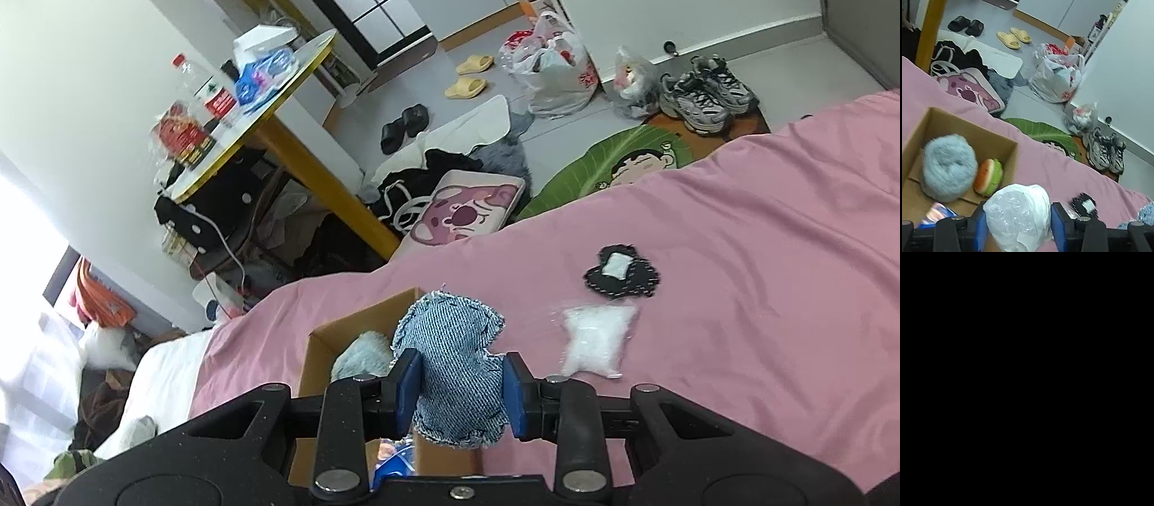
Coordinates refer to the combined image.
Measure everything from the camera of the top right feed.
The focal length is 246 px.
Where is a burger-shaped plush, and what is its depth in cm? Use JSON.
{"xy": [989, 177], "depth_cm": 35.8}
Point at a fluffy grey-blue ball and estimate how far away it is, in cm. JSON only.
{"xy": [949, 170], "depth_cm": 31.7}
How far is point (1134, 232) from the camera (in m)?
0.088
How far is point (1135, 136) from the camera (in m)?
1.450
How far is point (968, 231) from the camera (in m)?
0.101
